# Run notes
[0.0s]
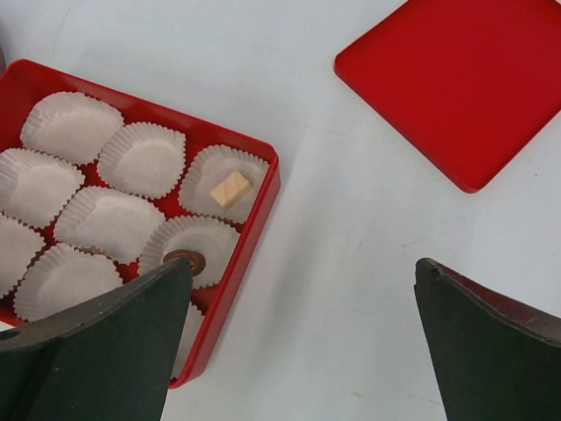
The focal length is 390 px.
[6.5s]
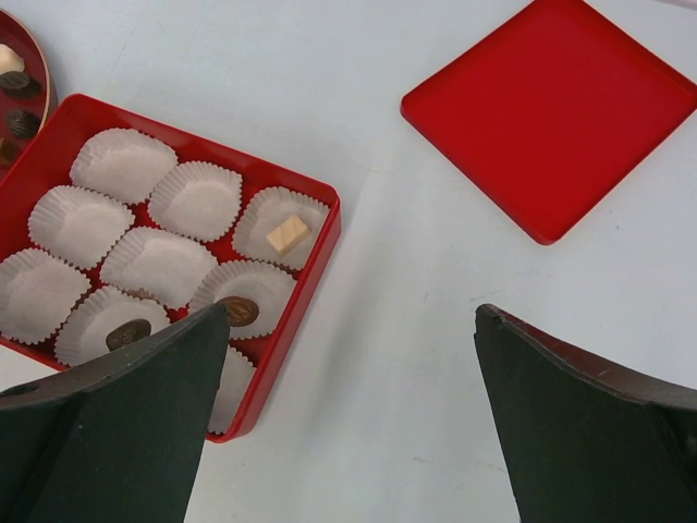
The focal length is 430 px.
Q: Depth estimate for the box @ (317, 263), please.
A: about 32.9 cm
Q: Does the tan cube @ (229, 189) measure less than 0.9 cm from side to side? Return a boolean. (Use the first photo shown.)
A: false
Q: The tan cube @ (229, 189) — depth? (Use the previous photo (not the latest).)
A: about 34.9 cm
